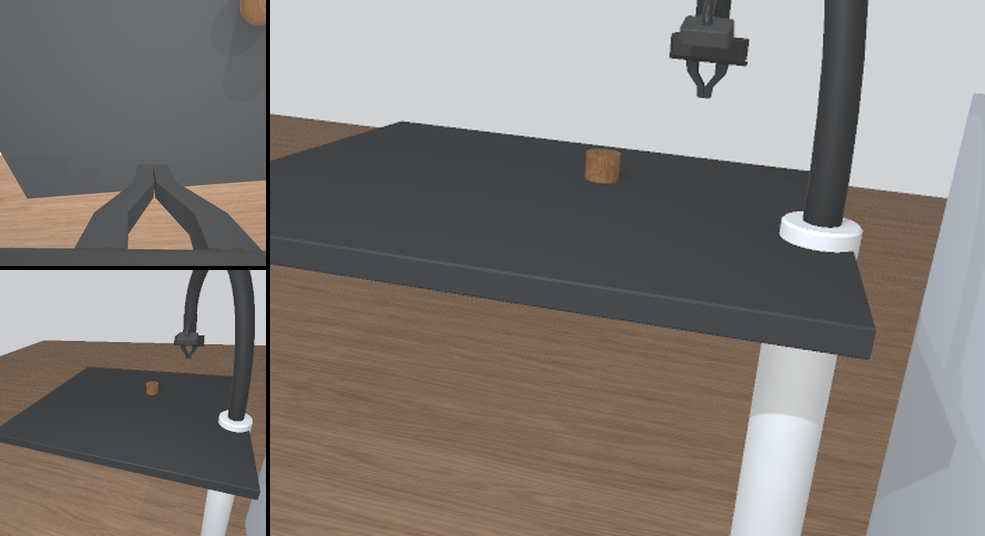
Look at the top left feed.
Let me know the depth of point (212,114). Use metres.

It's roughly 0.202 m from the lens.

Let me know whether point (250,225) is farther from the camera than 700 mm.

yes

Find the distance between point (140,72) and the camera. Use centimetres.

18.1 cm, roughly.

